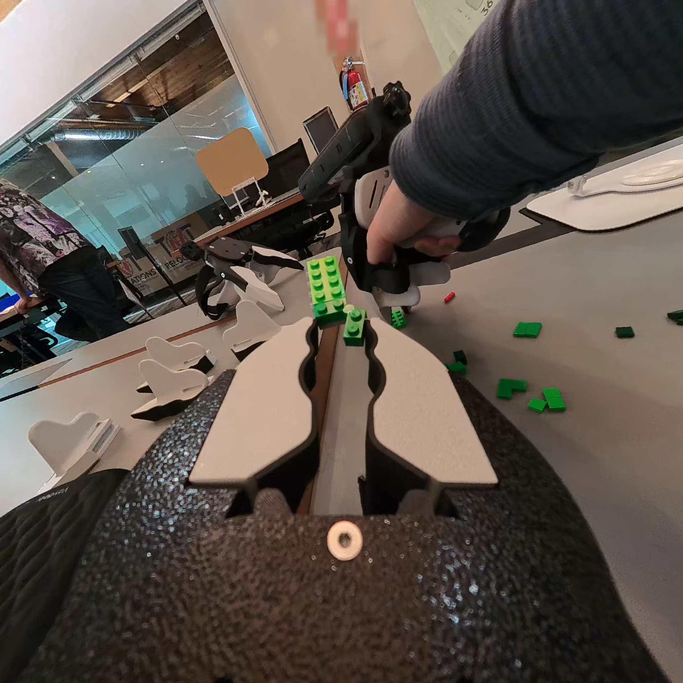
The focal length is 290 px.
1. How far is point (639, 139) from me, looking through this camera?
I'd say 11.5 centimetres.
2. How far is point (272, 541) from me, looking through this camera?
I'd say 4.9 centimetres.
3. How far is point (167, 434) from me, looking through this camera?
I'd say 7.2 centimetres.
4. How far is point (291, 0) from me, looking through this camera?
I'd say 259.8 centimetres.
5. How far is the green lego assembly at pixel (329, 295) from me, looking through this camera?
I'd say 13.8 centimetres.
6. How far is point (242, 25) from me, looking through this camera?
I'd say 271.6 centimetres.
